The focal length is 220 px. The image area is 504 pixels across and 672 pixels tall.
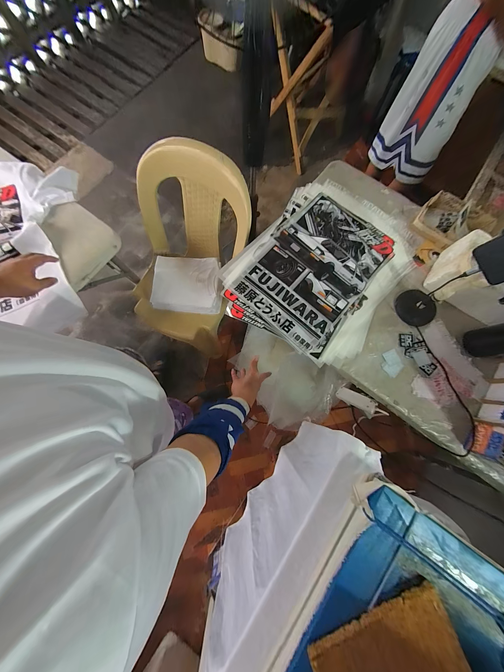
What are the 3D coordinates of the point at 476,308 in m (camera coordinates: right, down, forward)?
(0.632, -0.079, 0.618)

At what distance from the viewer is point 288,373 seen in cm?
95.6

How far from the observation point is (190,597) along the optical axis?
116.8 centimetres

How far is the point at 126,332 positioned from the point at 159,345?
21.6 cm

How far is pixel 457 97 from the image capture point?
2.659 ft

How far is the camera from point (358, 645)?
259 mm

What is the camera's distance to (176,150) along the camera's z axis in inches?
28.21

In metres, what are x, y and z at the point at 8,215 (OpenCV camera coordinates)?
(-0.752, -0.371, 0.676)

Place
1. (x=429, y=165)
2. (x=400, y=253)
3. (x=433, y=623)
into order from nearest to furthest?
(x=433, y=623) < (x=400, y=253) < (x=429, y=165)

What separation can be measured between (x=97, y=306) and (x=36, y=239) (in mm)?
983

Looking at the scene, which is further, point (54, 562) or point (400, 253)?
point (400, 253)

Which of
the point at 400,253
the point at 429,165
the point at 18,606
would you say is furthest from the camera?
the point at 429,165

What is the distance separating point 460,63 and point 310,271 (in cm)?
89.2

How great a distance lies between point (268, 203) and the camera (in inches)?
64.99

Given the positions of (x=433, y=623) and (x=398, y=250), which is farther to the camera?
(x=398, y=250)

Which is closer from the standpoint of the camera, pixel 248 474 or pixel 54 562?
pixel 54 562

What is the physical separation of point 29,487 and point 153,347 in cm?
136.4

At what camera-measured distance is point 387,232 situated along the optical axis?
700mm

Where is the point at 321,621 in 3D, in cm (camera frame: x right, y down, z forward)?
(8.7, 35.7, 27.4)

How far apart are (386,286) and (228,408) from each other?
583mm

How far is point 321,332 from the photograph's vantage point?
0.612m

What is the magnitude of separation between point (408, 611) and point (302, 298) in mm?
576

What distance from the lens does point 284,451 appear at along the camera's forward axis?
0.783 metres
